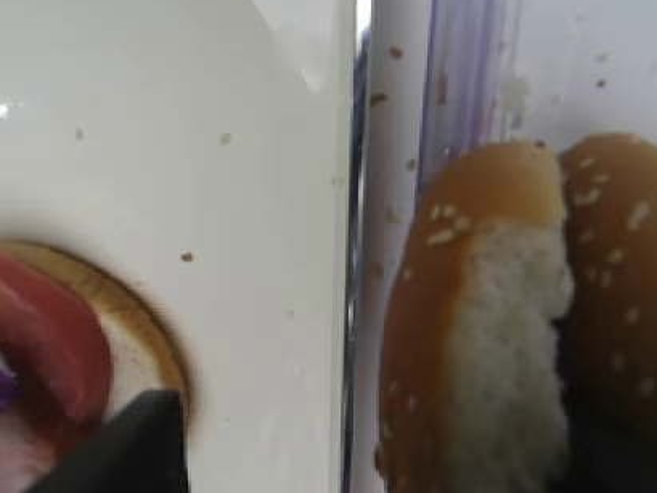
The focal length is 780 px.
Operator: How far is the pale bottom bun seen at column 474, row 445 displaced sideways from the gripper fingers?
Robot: 1.4 cm right.
